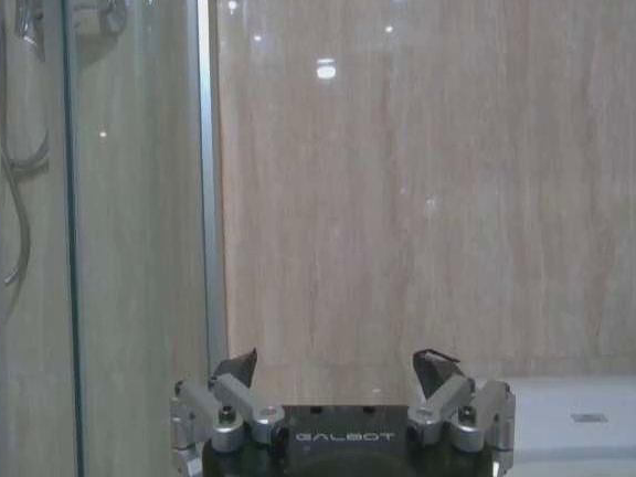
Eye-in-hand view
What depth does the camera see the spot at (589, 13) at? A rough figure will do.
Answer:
Roughly 643 mm.
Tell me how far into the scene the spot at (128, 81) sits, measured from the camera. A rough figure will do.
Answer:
I'd say 744 mm.
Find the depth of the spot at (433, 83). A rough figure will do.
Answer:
662 mm or so.
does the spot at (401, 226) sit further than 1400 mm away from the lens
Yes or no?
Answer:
no
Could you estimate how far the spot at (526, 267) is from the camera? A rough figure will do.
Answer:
That's 651 mm.
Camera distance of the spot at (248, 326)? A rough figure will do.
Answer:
Around 681 mm.
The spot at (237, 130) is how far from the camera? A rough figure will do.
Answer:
It's 690 mm away.
